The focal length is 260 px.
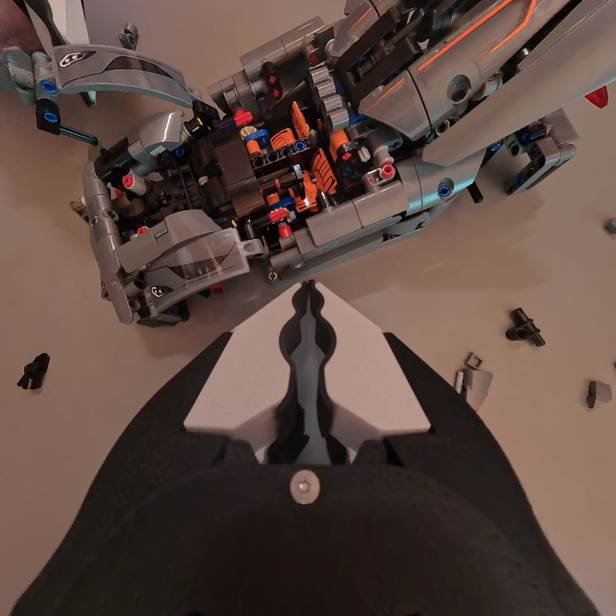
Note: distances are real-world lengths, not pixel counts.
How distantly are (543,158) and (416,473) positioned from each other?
17.1 centimetres

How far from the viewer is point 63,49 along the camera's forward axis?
120 millimetres

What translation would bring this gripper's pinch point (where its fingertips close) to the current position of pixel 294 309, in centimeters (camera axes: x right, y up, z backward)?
(-0.6, -1.5, 4.6)

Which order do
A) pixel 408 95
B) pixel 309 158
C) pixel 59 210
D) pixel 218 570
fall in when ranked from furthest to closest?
pixel 59 210
pixel 309 158
pixel 408 95
pixel 218 570

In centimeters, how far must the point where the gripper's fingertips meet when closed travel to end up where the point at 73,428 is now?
17.3

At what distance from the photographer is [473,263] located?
0.16 metres

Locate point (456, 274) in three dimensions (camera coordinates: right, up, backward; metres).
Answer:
(0.092, 0.021, -0.160)

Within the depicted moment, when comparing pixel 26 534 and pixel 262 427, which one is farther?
pixel 26 534

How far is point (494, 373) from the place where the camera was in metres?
0.15

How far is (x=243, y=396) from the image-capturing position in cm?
7.1

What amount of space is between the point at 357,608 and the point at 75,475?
0.20 meters

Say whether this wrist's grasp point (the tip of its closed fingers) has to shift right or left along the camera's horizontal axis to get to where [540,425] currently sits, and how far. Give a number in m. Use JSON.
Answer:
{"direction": "right", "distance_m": 0.130}

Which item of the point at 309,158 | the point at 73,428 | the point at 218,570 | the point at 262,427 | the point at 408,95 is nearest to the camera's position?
the point at 218,570

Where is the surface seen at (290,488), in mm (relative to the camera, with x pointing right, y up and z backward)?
(-3, -34, -49)

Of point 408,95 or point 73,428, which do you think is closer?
point 408,95

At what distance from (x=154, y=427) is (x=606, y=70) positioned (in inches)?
6.84

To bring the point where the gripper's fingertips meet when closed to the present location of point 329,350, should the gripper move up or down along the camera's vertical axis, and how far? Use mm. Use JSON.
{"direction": "down", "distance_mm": 32}

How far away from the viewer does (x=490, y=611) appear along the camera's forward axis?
37 mm

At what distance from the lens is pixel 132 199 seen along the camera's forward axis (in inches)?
5.71

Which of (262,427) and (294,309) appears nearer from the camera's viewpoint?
(262,427)

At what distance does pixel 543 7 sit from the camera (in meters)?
0.09

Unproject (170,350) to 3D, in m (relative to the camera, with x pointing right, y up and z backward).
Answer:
(-0.088, -0.027, -0.166)

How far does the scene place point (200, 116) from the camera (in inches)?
5.34

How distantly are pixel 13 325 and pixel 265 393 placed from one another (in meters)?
0.21

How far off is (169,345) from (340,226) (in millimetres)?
129

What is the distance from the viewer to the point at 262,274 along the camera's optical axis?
0.17m

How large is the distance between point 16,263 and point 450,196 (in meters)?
0.28
